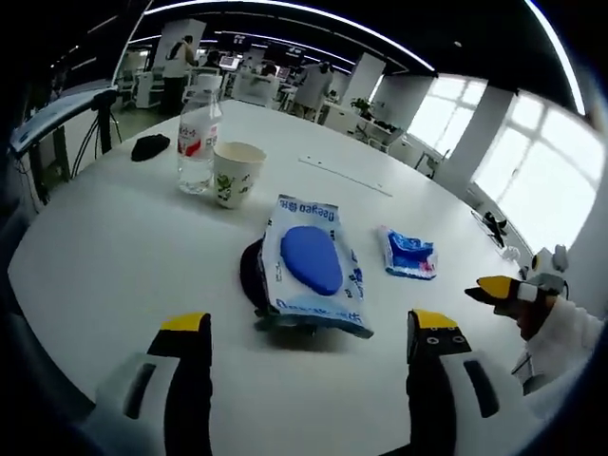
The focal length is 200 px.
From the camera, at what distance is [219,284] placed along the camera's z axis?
0.189 m

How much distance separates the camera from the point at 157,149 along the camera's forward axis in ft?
0.971

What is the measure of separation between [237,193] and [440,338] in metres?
0.266

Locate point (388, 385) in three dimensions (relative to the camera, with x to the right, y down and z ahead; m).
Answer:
(0.087, 0.176, 0.158)

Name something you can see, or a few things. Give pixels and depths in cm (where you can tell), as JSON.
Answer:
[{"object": "clear water bottle", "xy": [199, 141]}, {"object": "small blue-white packet", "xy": [409, 253], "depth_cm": 33.5}, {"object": "paper cup", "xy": [235, 173], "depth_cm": 23.4}, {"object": "white sleeve", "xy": [560, 332]}, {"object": "wipes pack", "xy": [312, 266], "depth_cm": 21.8}, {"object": "white table", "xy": [114, 247]}]

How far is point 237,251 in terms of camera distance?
0.228 meters

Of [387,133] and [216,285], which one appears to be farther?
[387,133]

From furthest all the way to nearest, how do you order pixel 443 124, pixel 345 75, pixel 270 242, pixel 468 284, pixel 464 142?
pixel 345 75 > pixel 443 124 > pixel 464 142 > pixel 468 284 > pixel 270 242

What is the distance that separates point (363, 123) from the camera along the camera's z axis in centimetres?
311.4

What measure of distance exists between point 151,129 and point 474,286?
3.178 feet

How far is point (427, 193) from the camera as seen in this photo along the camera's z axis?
0.801 metres

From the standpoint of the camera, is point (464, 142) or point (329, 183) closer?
point (329, 183)

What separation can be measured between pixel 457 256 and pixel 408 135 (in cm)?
421.3

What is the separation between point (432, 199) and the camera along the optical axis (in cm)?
74.9

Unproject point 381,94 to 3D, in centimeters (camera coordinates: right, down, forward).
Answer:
(233.4, -432.9, 522.1)

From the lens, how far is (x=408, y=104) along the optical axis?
393.8 cm

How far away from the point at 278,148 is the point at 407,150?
331.1cm

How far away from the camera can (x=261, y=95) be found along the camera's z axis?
208.0 centimetres
